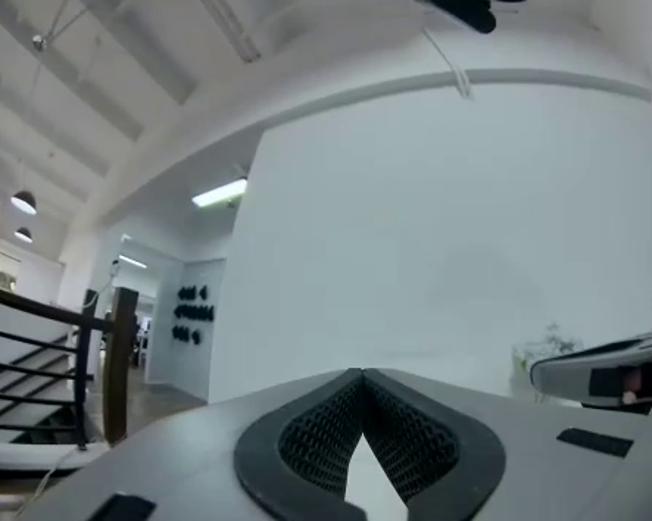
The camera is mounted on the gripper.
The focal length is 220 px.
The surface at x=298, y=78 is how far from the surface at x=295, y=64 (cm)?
about 33.1 cm
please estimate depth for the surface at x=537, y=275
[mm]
about 423 mm
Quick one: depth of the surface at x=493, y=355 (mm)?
about 414 mm
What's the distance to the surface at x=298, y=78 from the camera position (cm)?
about 119.3 cm
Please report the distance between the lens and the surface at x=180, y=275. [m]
about 3.821 m
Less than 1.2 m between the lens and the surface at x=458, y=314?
yes
